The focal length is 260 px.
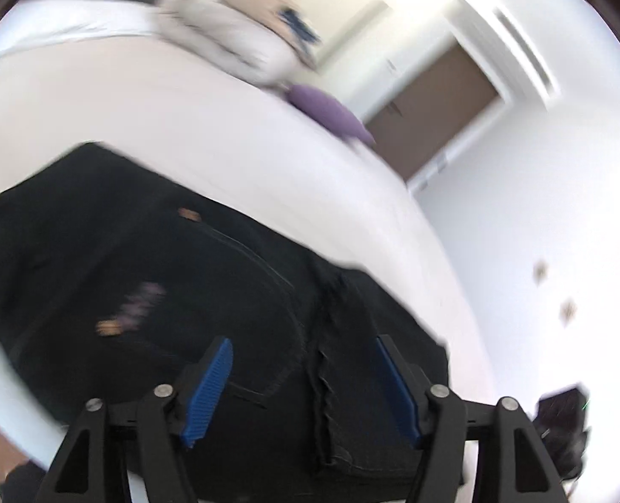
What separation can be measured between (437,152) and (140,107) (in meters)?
3.447

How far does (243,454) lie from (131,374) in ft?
0.258

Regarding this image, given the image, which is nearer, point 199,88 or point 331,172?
point 199,88

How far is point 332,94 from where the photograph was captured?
218.8cm

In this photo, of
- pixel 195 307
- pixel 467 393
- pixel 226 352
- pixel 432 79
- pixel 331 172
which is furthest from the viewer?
pixel 432 79

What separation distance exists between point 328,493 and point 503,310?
5.554 ft

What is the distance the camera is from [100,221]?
0.472 feet

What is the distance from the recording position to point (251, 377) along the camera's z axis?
0.156m

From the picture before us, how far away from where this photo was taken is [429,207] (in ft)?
8.923

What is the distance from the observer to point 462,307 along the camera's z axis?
66.3 cm

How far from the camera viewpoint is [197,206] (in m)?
0.223

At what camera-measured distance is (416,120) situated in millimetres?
2744

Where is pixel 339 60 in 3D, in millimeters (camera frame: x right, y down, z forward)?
(288, -1807, 1962)

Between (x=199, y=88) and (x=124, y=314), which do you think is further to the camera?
(x=199, y=88)

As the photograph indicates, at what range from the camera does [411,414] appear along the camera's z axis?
6.3 cm

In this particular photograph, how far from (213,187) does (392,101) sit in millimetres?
3144

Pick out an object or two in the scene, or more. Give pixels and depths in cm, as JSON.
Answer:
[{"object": "white bed", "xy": [173, 117], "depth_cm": 31.2}]

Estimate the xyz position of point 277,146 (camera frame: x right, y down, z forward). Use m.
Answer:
(-0.063, -0.208, 0.484)
